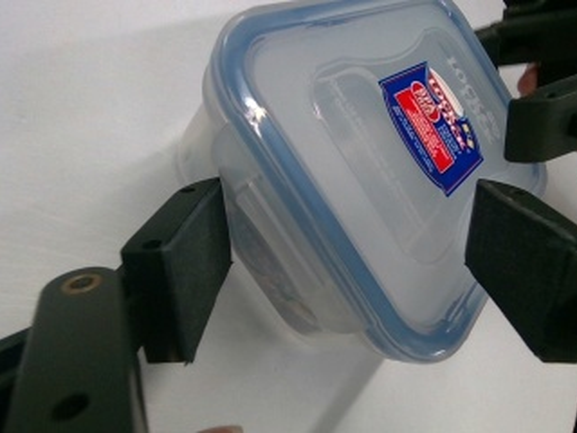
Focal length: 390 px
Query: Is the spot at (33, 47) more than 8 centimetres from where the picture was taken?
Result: yes
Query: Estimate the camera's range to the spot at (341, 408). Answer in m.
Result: Roughly 0.127 metres.
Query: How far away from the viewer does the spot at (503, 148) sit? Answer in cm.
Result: The camera is 13.2 centimetres from the spot at (503, 148).
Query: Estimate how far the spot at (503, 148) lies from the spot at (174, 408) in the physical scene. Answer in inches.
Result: Estimated: 5.2 inches.
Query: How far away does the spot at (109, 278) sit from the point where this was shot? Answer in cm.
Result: The camera is 6.4 centimetres from the spot at (109, 278).
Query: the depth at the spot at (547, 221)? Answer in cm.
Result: Maybe 6.5 centimetres.
